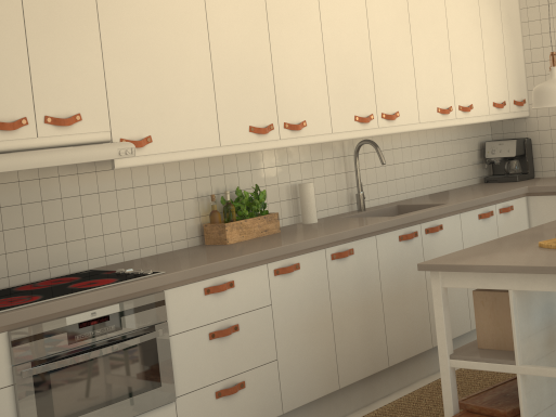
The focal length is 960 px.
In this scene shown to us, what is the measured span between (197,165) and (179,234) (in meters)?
0.36

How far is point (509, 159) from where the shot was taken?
6.53 meters

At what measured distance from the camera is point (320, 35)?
5.03 m

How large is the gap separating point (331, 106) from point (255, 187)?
1.94ft

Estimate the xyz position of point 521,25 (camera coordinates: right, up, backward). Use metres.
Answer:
(1.71, 1.29, -6.57)

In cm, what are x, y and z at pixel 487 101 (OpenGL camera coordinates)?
(138, 71, -621)

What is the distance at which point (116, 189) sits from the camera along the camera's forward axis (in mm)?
4510

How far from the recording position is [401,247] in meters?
5.14

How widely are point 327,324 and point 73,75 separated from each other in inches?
67.1

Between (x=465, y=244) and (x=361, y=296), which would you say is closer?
(x=361, y=296)

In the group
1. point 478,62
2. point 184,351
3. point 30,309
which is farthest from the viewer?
point 478,62

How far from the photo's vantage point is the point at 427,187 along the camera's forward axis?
6.27m

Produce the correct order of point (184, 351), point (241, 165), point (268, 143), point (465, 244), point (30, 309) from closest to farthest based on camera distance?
point (30, 309) → point (184, 351) → point (268, 143) → point (241, 165) → point (465, 244)

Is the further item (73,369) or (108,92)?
(108,92)

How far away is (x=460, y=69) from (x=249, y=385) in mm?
2674

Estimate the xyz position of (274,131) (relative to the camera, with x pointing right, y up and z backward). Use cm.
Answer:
(-1, 38, -478)

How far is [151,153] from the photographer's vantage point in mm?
4228

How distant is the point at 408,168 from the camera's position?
6126 mm

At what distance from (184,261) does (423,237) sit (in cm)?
156

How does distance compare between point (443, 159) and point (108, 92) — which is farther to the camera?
point (443, 159)

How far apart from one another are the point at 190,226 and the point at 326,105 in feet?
3.16

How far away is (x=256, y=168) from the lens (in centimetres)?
515

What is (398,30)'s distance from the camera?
5528 millimetres
